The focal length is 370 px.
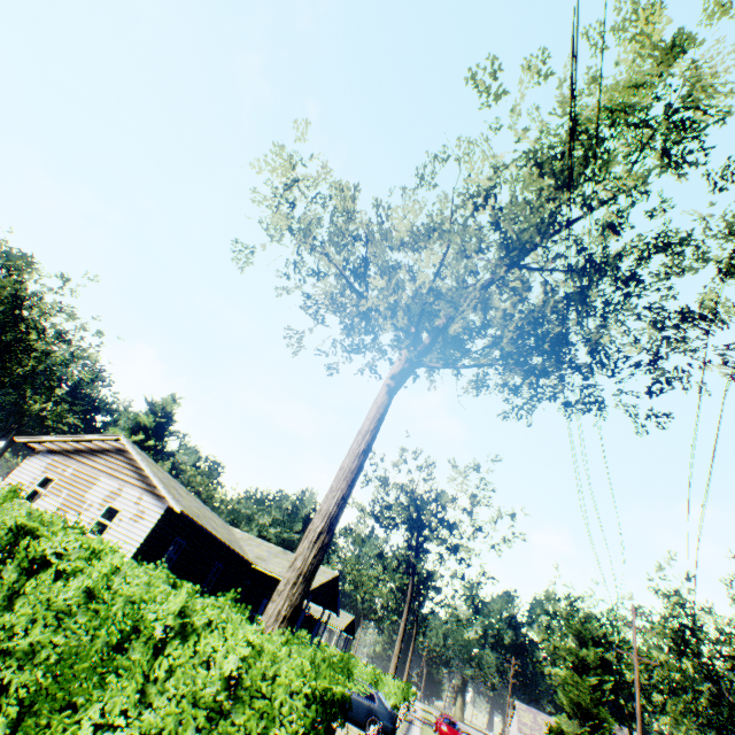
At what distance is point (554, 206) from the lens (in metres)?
8.62

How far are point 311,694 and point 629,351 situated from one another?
1309 cm

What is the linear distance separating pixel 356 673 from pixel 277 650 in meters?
36.2

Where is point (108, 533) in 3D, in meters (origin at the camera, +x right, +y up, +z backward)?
(-12.49, -8.00, -17.72)

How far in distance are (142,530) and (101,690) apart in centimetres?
1591

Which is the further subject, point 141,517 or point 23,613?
point 141,517

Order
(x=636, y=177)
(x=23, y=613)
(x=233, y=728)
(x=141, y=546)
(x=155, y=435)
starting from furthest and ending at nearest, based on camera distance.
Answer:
(x=155, y=435)
(x=141, y=546)
(x=636, y=177)
(x=23, y=613)
(x=233, y=728)

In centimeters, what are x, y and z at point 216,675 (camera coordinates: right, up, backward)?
(-178, -363, -432)

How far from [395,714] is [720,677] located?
4199cm

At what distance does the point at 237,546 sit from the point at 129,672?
2229 centimetres

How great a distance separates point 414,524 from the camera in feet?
121

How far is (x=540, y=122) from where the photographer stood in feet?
38.3

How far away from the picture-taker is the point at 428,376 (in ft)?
65.9

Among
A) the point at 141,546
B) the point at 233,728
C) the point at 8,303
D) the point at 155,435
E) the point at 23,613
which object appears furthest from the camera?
the point at 155,435

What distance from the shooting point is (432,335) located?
38.4 ft

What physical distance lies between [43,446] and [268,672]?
25010 mm

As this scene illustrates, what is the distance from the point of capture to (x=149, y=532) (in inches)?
693

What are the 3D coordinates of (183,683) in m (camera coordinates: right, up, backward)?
(-2.13, -3.66, -4.25)

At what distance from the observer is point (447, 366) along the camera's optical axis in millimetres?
13359

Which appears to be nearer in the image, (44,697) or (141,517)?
(44,697)

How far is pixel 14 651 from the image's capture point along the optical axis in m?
4.76

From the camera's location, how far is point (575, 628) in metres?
41.6
